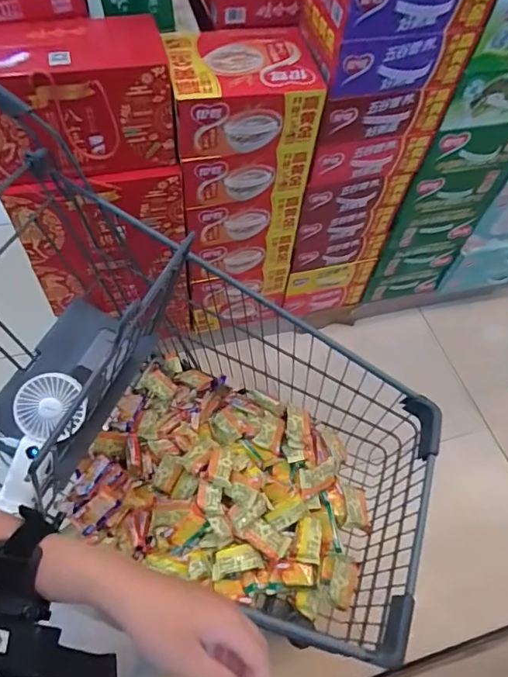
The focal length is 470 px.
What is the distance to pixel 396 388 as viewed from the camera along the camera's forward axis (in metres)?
0.738

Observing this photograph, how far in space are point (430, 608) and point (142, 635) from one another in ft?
3.515

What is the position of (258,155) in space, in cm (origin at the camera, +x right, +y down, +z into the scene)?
(0.9, -36.9, 93.9)

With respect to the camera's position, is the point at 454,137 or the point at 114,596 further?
the point at 454,137

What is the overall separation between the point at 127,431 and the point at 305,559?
39.4 centimetres

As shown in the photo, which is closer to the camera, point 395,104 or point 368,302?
point 395,104

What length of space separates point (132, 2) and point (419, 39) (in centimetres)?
53.0

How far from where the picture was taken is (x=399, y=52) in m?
0.849

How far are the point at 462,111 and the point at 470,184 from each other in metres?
0.239

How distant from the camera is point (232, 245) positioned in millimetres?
1149

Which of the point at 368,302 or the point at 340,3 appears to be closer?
the point at 340,3

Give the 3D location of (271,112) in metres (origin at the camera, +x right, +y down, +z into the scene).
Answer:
(0.031, -0.417, 0.857)

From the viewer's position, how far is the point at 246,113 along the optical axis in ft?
2.794

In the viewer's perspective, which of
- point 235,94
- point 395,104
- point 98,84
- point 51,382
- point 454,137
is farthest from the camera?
point 454,137

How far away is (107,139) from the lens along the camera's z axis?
0.838m

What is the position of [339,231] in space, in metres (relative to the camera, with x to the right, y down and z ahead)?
(0.222, -0.280, 1.225)

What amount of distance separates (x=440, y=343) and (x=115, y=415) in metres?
1.158

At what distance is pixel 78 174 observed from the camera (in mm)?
830

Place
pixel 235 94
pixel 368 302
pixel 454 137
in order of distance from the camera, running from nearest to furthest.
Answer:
pixel 235 94, pixel 454 137, pixel 368 302

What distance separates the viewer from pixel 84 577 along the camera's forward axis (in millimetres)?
335

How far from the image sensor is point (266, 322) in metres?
1.462

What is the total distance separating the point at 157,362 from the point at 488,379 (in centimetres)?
112.7

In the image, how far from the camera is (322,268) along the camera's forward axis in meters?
1.342
